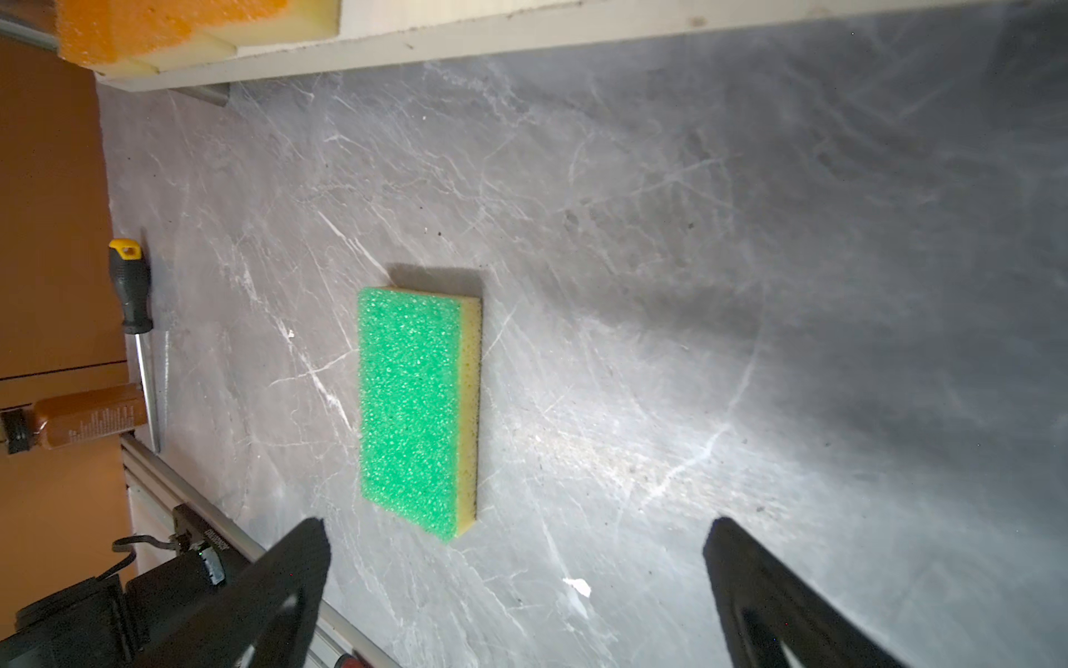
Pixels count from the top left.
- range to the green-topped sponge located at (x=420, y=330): 18 cm
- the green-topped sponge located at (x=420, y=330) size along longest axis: 11 cm
